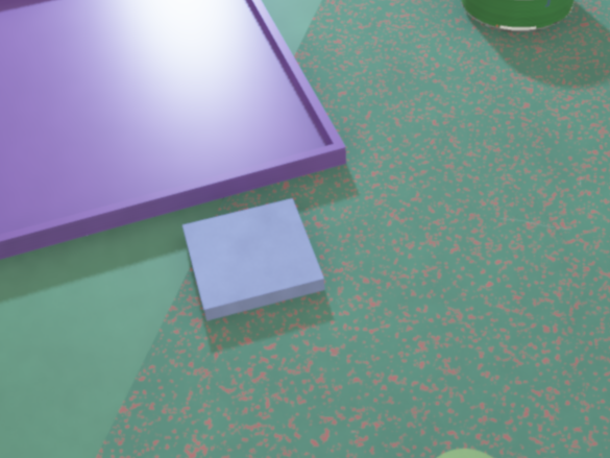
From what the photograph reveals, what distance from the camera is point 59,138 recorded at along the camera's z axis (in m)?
0.583

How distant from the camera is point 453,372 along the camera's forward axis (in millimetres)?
434

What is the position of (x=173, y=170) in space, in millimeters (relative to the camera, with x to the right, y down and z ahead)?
(-83, -37, 552)

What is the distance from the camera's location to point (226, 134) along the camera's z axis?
1.882ft

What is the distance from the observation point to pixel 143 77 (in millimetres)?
624

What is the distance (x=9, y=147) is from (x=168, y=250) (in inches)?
5.94

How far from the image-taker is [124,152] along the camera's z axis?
0.567 metres

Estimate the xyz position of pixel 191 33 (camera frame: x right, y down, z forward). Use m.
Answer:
(-0.086, -0.148, 0.660)

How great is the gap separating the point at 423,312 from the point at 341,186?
0.110 m

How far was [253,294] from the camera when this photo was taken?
18.37 inches

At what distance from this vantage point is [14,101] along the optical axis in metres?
0.615

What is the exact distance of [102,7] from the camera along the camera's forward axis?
0.694 metres

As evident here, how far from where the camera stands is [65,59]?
647 millimetres

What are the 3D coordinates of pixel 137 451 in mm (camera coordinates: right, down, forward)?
(-81, 107, 416)
